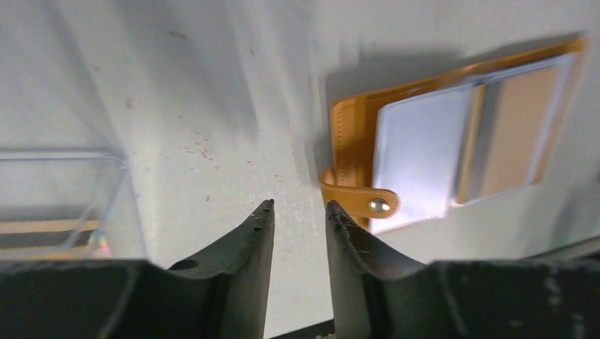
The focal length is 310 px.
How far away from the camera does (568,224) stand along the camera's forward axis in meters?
0.281

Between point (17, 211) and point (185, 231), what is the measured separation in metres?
0.079

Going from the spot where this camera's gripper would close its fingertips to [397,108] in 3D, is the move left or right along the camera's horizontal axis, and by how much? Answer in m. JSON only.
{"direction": "right", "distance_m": 0.049}

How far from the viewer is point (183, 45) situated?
0.418 ft

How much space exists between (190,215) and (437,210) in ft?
0.507

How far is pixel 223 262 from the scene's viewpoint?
7.6 cm

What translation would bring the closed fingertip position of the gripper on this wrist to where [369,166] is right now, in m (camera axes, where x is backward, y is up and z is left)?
(-0.022, 0.021, -0.039)

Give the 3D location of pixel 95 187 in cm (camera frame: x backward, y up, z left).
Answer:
(-15.0, -0.9, 10.3)

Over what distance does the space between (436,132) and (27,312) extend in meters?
0.178

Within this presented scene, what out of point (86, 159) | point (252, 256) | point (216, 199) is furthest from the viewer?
point (216, 199)

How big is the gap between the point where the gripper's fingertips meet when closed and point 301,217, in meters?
0.047

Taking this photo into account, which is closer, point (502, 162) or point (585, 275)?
point (585, 275)

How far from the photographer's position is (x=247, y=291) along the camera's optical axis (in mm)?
70

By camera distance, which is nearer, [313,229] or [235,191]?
[235,191]

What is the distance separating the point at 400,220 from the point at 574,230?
22.2 centimetres

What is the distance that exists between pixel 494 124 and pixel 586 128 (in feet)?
0.282

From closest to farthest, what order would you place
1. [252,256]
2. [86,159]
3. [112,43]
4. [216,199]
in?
[252,256], [112,43], [86,159], [216,199]

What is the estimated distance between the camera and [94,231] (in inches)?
6.41

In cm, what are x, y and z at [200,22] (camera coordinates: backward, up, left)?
(-12.5, 6.1, 4.2)

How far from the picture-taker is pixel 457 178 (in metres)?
0.197

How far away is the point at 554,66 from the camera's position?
7.09 inches

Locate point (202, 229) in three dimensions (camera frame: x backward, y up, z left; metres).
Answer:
(-0.180, -0.035, 0.059)

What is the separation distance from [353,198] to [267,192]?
5.0cm

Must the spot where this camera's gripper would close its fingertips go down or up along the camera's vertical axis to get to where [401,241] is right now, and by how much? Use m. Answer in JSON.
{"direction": "down", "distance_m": 0.035}

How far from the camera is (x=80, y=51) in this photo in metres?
0.119

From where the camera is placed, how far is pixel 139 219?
0.166 m

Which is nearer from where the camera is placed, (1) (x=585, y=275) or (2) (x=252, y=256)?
(1) (x=585, y=275)
